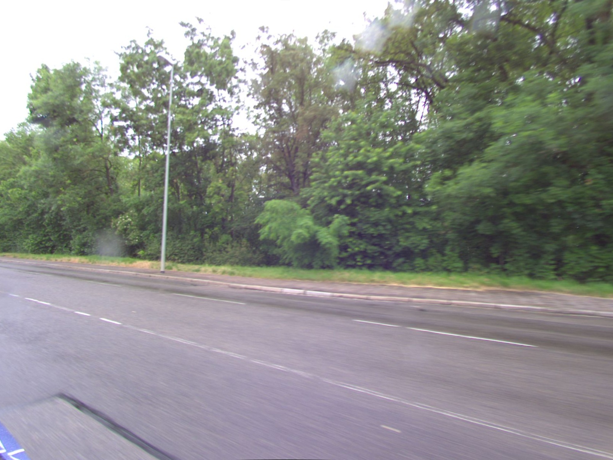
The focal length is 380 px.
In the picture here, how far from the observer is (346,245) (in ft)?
58.2

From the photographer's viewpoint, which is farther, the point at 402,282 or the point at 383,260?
the point at 383,260

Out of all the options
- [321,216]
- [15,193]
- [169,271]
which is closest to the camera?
[169,271]

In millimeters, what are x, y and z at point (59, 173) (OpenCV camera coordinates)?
(-17325, -3887, 26039)

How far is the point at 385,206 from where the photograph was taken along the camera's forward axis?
17033 millimetres

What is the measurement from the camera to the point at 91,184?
30389mm

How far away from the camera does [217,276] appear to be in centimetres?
1662

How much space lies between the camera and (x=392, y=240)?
53.3 feet

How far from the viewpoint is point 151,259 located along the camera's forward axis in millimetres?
26358

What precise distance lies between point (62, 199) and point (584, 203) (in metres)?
28.7

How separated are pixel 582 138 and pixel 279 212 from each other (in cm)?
1123

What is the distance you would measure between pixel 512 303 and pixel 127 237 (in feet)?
77.7

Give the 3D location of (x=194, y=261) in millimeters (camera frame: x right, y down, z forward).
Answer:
(-6965, 1901, 23533)

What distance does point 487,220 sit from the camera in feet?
54.1

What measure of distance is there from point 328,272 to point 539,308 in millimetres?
7575

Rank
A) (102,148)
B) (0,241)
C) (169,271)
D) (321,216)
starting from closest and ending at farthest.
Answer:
(169,271)
(321,216)
(102,148)
(0,241)

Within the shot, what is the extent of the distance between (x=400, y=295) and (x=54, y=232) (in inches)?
1338

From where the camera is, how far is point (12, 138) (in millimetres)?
40640

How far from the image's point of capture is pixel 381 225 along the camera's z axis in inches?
621

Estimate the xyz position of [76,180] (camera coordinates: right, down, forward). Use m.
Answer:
(-17.61, -3.66, 28.38)

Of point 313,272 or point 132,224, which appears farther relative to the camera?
point 132,224

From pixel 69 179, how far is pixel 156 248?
956cm

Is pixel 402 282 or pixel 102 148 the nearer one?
pixel 402 282
